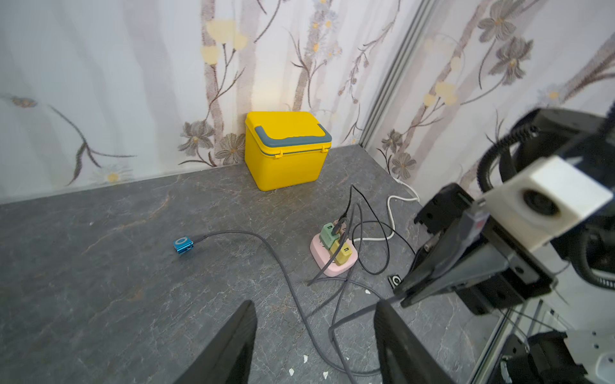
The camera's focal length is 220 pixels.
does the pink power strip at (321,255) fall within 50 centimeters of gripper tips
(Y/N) Y
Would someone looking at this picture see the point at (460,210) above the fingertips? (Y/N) Y
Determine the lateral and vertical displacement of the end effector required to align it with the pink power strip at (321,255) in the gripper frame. 2.1 centimeters right / 26.1 centimeters down
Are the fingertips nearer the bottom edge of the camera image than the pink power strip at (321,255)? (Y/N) Y
